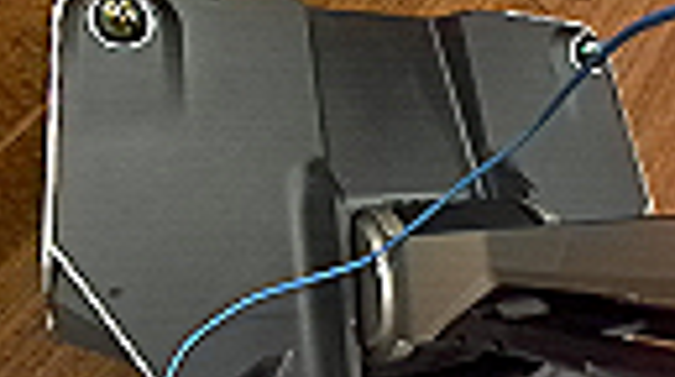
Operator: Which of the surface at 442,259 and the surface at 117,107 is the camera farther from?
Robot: the surface at 117,107
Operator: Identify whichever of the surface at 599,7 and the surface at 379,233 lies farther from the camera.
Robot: the surface at 599,7
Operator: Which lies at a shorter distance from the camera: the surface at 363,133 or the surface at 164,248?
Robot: the surface at 164,248
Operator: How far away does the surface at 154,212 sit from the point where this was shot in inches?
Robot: 15.9 inches
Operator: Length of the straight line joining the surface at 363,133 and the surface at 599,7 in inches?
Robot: 33.1 inches
